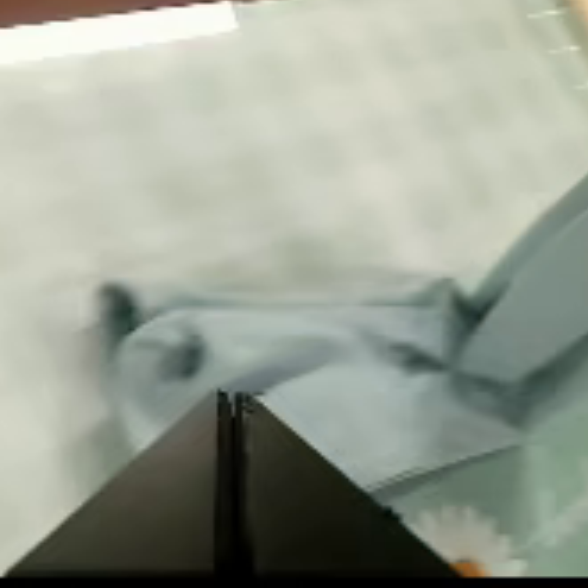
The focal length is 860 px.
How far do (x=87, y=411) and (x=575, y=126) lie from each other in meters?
0.597

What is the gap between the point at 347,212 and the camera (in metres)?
0.681

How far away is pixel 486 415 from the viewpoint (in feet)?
2.146

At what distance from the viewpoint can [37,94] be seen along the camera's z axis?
0.583 meters

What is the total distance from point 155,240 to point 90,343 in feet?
0.300

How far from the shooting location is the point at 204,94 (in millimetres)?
658

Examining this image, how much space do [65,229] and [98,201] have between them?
0.109ft

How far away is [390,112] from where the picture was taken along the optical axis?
752 millimetres

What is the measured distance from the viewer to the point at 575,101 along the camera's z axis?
0.895 m

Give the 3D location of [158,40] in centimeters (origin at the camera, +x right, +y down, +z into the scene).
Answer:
(-10.4, -19.5, 65.5)

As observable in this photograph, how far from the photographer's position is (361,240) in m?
0.677

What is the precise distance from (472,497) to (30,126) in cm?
40.6

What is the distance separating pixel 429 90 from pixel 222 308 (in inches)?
12.91

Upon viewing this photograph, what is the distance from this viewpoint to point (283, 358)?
588 mm

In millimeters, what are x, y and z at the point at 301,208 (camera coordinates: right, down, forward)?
(5, -66, 659)

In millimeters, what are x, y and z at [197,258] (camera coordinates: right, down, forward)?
(-67, -25, 596)

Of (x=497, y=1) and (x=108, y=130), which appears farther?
(x=497, y=1)

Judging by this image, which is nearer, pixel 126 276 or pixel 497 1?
pixel 126 276

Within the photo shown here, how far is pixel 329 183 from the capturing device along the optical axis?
2.243 feet

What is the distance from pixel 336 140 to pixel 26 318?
30.9cm
